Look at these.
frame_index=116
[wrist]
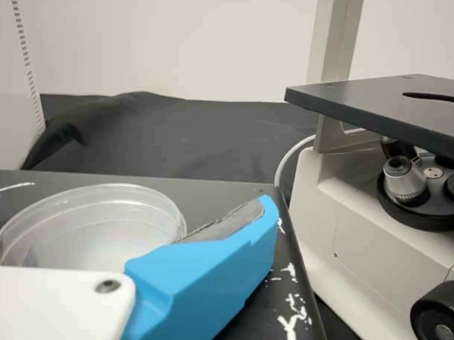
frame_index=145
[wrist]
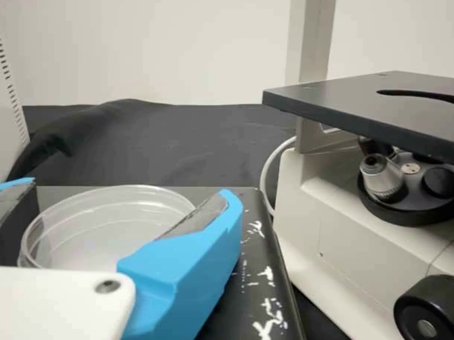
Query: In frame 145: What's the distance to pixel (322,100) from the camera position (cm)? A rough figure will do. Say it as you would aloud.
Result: twenty-three centimetres
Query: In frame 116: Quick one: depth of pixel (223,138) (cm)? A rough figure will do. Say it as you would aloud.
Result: seventy-three centimetres
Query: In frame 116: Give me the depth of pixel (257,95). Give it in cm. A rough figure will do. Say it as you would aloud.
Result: one hundred nine centimetres
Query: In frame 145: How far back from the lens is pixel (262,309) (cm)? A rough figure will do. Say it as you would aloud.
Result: fourteen centimetres
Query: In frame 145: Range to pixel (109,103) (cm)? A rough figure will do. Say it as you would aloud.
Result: ninety-three centimetres
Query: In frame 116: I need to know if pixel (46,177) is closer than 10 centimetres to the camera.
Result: no
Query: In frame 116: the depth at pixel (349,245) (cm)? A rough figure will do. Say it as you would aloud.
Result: twenty-nine centimetres
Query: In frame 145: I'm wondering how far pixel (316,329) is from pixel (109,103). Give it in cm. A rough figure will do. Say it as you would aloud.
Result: eighty-four centimetres
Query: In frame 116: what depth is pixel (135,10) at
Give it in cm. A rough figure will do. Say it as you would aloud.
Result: one hundred one centimetres
